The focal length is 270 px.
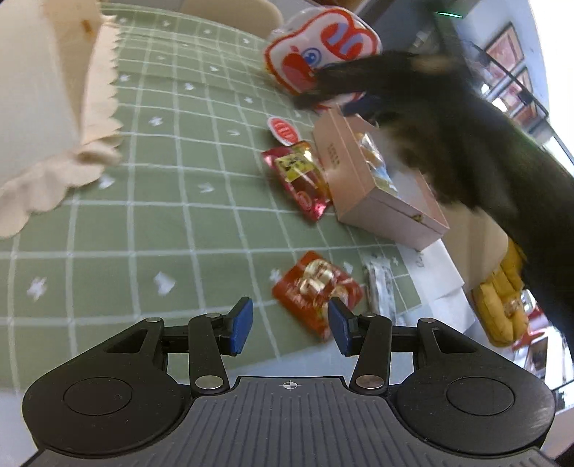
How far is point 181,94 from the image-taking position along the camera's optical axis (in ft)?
1.039

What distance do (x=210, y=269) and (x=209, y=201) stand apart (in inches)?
2.77

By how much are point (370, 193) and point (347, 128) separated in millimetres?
119

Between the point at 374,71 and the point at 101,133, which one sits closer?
the point at 374,71

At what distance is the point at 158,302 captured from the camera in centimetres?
17.2

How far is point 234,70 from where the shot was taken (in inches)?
17.31

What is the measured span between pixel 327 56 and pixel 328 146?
0.198m

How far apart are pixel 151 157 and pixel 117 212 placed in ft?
0.244

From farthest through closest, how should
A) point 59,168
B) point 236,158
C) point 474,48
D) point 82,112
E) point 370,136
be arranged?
point 474,48 → point 370,136 → point 236,158 → point 82,112 → point 59,168

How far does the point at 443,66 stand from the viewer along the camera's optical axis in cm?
13.9

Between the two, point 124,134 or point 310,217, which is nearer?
point 124,134

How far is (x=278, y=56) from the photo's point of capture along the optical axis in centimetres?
42.8

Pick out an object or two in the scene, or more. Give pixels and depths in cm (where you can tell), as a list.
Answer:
- red snack packet [315, 293]: 23.6 cm
- small round red-lidded cup [283, 130]: 36.3 cm
- dark sleeve [470, 150]: 15.2 cm
- green checked tablecloth [172, 186]: 23.3 cm
- pink open box [375, 183]
- red-and-yellow packet [297, 177]: 31.0 cm

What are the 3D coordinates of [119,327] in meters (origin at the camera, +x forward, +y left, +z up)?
(0.148, 0.111, -0.061)

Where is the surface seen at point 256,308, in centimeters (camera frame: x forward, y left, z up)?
(21.3, 2.5, -6.0)

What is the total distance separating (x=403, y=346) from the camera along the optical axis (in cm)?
8.7

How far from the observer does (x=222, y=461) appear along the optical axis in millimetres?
36

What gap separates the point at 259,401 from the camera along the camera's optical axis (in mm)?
54
